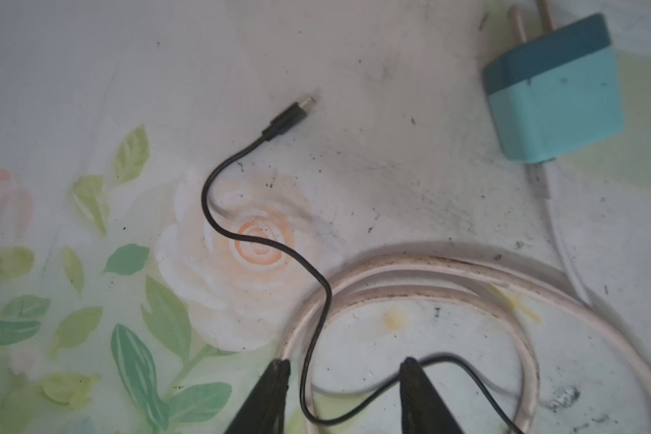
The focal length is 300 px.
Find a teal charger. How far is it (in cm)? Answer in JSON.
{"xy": [552, 86], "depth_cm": 11.7}
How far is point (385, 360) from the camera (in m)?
0.16
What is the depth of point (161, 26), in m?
0.15
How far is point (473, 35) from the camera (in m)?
0.14
